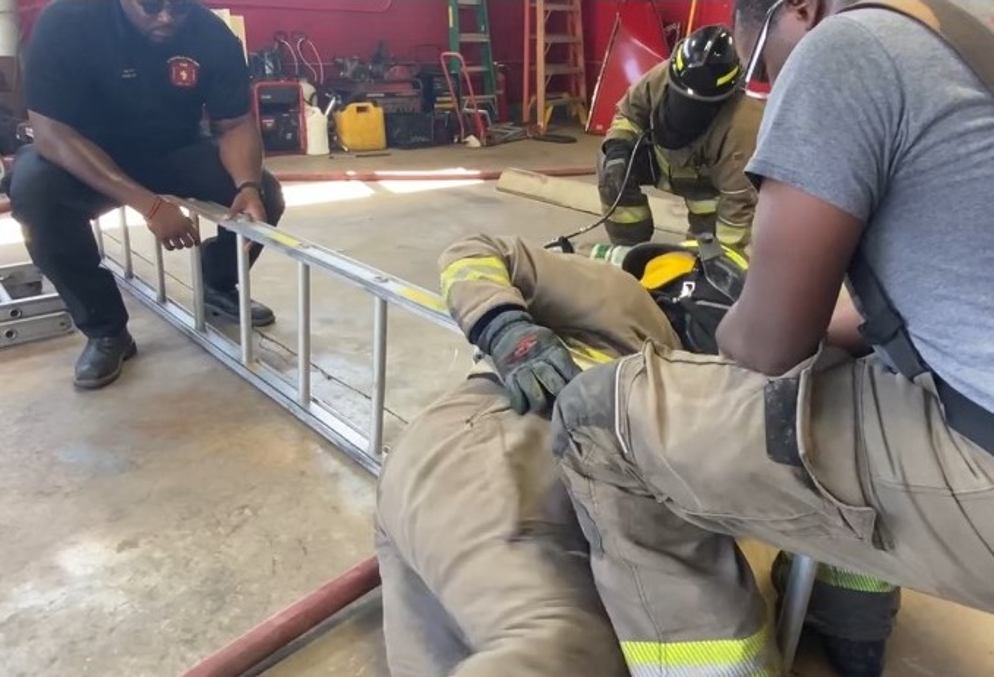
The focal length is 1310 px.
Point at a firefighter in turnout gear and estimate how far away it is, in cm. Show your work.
Position in the image: (682, 144)
Edges: (650, 238), (720, 27)
Size in pixels = √((720 − 650)² + (238 − 27)²) = 222 px
Real size ≈ 75.0 cm
Depth = focal length × real size / size in pixels = 1310 × 75.0 / 222 = 442.6 cm
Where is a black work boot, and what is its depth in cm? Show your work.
Position in the image: (232, 306)
Edges: (204, 296), (275, 320)
Size in pixels = √((275 − 204)² + (320 − 296)²) = 75 px
Real size ≈ 24.8 cm
Depth = focal length × real size / size in pixels = 1310 × 24.8 / 75 = 433.2 cm
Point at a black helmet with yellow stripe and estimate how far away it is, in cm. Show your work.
Position in the image: (690, 285)
Edges: (647, 242), (722, 318)
Size in pixels = √((722 − 647)² + (318 − 242)²) = 107 px
Real size ≈ 24.6 cm
Depth = focal length × real size / size in pixels = 1310 × 24.6 / 107 = 301.2 cm
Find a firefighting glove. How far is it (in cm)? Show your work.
Position in the image: (527, 361)
Edges: (498, 315), (554, 400)
Size in pixels = √((554 − 498)² + (400 − 315)²) = 102 px
Real size ≈ 21.4 cm
Depth = focal length × real size / size in pixels = 1310 × 21.4 / 102 = 274.8 cm
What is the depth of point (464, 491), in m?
2.684
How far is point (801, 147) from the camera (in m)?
2.262
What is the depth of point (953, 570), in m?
2.335
